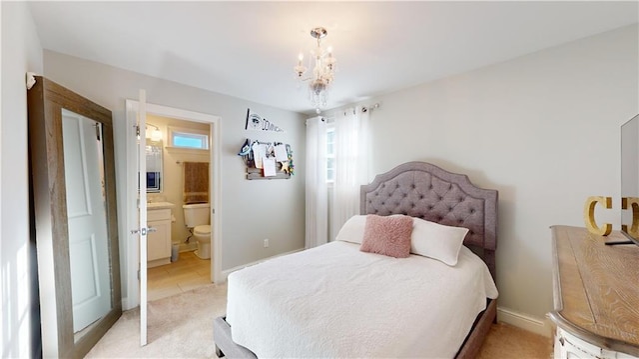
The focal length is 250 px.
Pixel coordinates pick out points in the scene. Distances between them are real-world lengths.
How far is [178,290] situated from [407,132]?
3205mm

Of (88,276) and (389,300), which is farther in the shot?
(88,276)

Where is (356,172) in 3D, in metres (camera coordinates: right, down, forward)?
(0.49, -0.09, 3.26)

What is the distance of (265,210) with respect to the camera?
352cm

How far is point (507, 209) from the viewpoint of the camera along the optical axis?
7.20ft

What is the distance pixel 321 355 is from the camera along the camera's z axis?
3.57 feet

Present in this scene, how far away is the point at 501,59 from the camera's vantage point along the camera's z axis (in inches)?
84.2

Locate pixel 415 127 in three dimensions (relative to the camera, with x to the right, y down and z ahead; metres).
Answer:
(1.07, -0.58, 2.75)

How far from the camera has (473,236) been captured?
2240 mm

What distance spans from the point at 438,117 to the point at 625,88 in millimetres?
1227

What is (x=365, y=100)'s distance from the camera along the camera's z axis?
3.22 metres

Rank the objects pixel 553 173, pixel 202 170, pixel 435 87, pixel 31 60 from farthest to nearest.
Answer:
pixel 202 170
pixel 435 87
pixel 553 173
pixel 31 60

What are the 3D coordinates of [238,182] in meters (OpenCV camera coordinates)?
(-1.06, 0.04, 3.22)

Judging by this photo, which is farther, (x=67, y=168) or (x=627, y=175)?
(x=67, y=168)

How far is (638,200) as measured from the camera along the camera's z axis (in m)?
1.07

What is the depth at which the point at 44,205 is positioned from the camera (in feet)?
5.14

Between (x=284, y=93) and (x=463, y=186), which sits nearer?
(x=463, y=186)

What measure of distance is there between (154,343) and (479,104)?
11.3 ft

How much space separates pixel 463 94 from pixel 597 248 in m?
1.69

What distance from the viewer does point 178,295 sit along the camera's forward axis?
2727 millimetres

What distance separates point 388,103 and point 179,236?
3.96m

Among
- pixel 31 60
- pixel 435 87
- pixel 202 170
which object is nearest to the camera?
pixel 31 60

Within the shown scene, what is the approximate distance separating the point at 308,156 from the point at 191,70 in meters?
1.93
